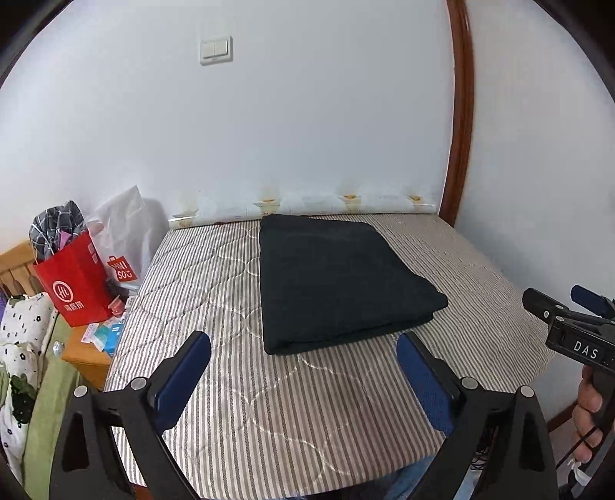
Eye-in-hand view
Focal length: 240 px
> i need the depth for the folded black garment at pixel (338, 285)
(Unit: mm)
Approximately 421 mm.
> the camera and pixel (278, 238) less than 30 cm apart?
No.
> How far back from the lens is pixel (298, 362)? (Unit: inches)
It's 12.7 in away.
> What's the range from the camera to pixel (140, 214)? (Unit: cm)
Around 54.6 cm.
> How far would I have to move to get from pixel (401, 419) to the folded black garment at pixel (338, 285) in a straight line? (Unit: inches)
Looks like 9.9 in.
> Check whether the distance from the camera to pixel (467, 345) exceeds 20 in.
No.
